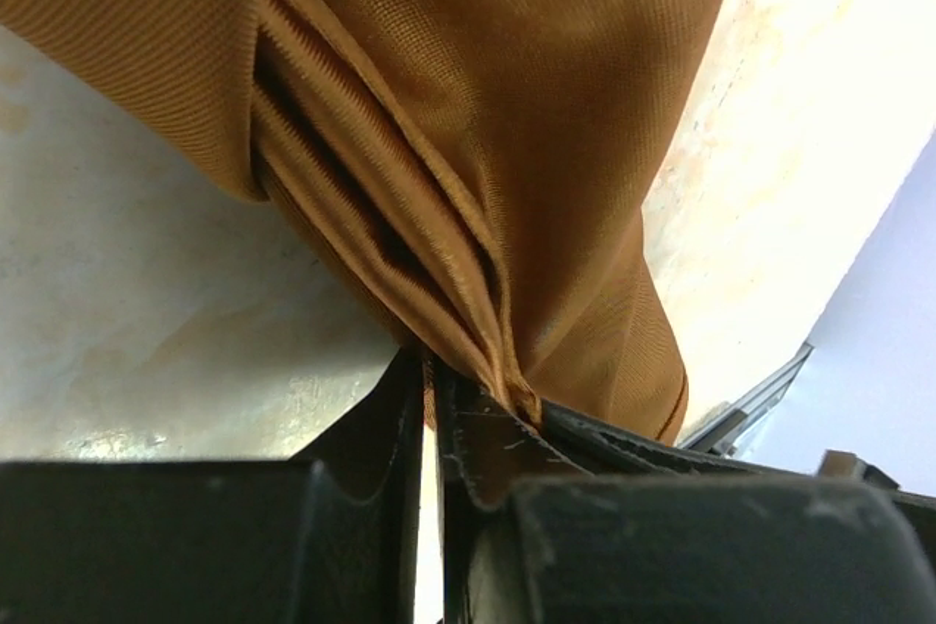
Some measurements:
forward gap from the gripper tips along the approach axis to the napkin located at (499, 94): 0.016m
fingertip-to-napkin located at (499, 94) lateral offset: 0.013m to the right
